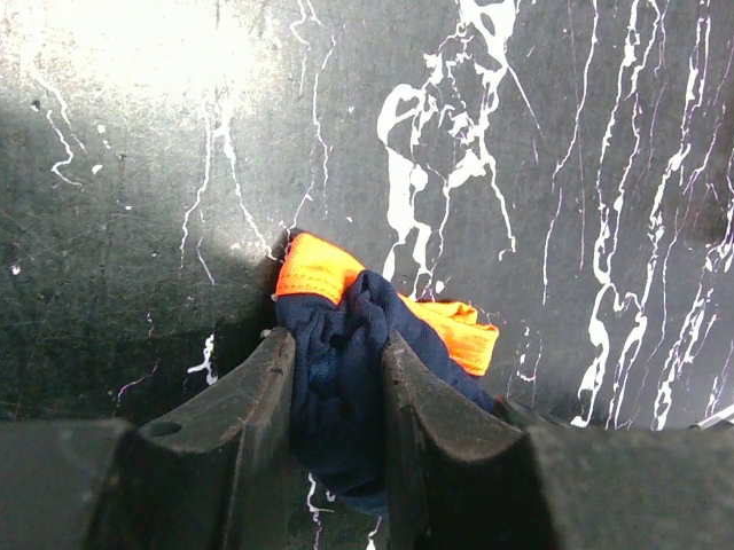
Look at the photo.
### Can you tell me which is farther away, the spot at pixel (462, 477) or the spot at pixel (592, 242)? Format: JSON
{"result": "spot at pixel (592, 242)"}

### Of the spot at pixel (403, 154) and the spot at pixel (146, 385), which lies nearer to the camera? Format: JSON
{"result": "spot at pixel (146, 385)"}

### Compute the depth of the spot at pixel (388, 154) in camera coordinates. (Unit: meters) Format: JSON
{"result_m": 0.163}

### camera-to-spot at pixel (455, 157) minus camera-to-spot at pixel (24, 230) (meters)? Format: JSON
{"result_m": 0.073}

